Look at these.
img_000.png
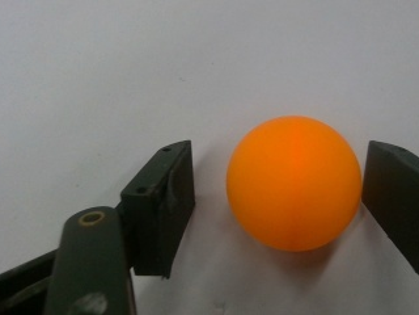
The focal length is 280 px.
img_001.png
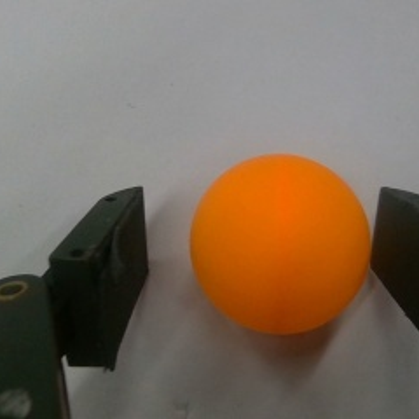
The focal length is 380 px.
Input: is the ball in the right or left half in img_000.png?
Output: right
